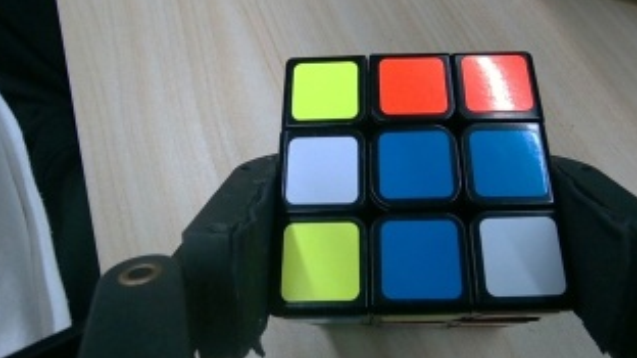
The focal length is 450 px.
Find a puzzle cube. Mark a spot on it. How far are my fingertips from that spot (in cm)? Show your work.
Where the fingertips would meet: at (405, 181), depth ≈ 11.2 cm
Puzzle cube: at (419, 181), depth ≈ 7.6 cm
Forward = object depth − fingertip depth = 7.6 − 11.2 = -3.6 cm
Right of the fingertips ≈ 0.0 cm
Down from the fingertips ≈ -0.2 cm
Distance = √(forward² + right² + down²) = √((-3.6)² + 0.0² + (-0.2)²) = 3.6 cm
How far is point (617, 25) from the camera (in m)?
0.171
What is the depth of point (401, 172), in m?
0.077
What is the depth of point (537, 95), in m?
0.082
